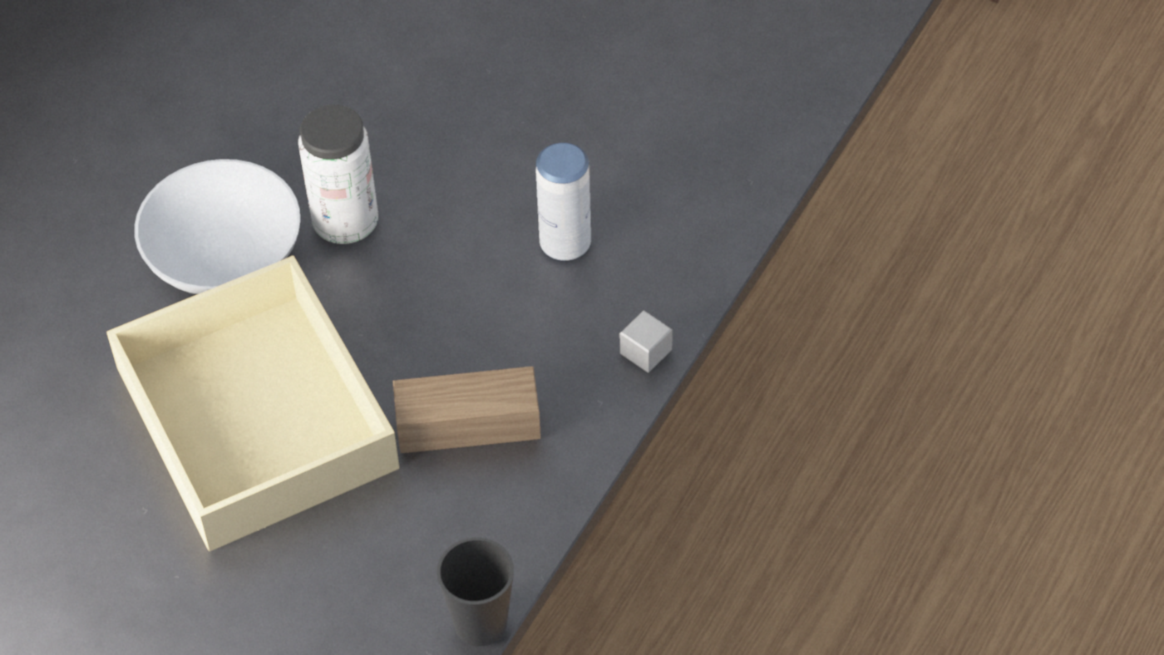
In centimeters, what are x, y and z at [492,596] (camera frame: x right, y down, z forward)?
(-8.4, 25.2, 233.8)

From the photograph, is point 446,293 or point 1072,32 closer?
point 446,293

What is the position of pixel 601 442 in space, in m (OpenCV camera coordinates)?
(0.019, 0.113, 2.456)

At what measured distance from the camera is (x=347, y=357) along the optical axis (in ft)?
8.02

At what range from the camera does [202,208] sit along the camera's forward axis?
8.604 ft

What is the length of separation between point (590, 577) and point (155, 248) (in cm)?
76.9

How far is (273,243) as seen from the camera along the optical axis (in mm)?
2596

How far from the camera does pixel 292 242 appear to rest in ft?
8.35

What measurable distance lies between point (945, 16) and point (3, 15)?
1.42 meters

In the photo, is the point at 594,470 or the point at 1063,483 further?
the point at 1063,483

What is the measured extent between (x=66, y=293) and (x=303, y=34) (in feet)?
1.38

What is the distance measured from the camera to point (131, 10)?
9.214 feet

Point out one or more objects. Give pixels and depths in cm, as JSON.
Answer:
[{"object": "jar", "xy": [338, 174], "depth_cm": 250.9}, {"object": "can", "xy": [564, 201], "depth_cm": 250.5}]

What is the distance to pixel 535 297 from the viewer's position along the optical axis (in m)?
2.56

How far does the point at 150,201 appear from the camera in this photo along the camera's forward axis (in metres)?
2.58

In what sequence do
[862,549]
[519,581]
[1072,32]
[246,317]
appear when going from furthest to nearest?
[1072,32] → [862,549] → [246,317] → [519,581]

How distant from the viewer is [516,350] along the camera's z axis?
2.52m

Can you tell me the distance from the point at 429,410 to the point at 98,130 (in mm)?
556
